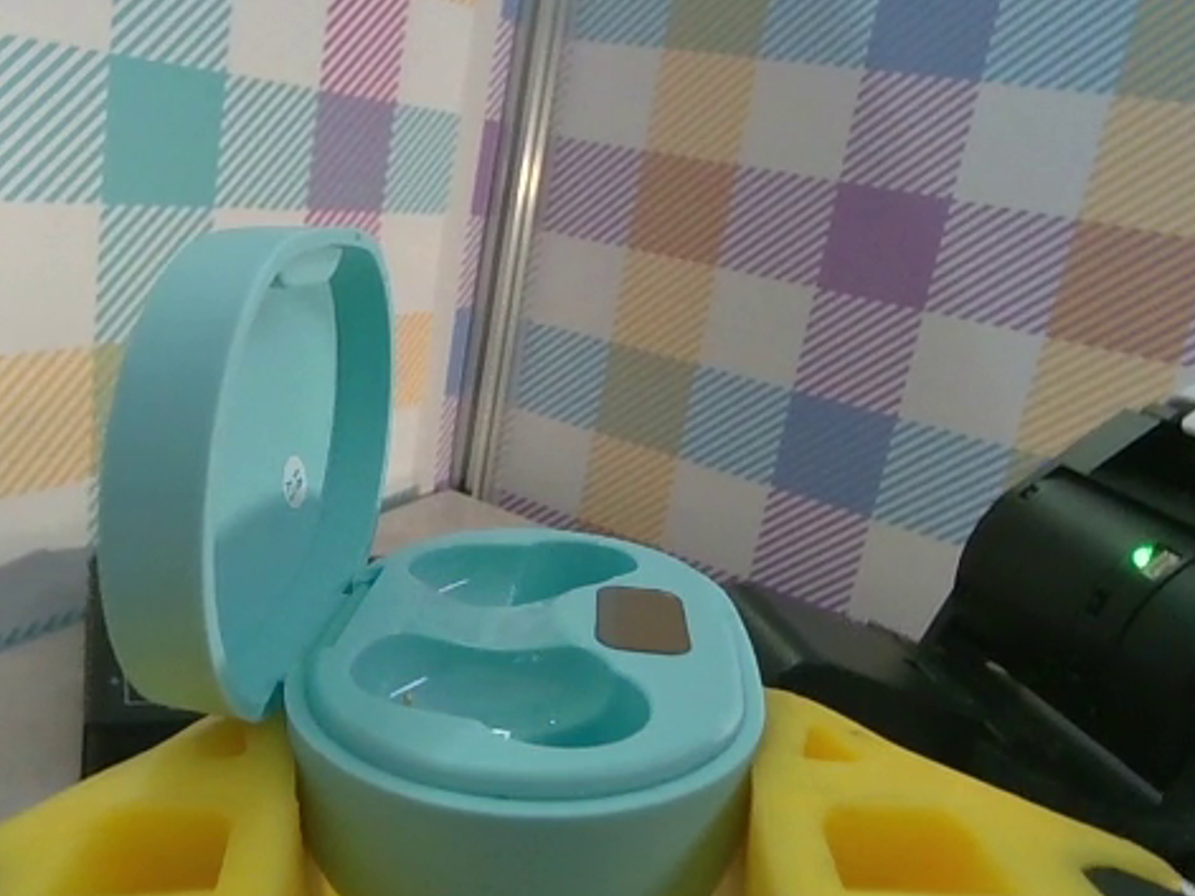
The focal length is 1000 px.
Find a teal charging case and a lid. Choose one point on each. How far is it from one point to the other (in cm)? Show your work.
Teal charging case: at (523, 709), depth ~ 7.9 cm
Lid: at (242, 473), depth ~ 8.9 cm
Gap across the image ~ 3.1 cm
Depth gap = 8.9 - 7.9 = 1.0 cm
Distance = sqrt(gap across the image**2 + depth gap**2) = sqrt(3.1**2 + 1.0**2) = 3.3 cm
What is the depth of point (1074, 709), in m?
0.214
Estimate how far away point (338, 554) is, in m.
0.101
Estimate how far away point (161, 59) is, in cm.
60.9
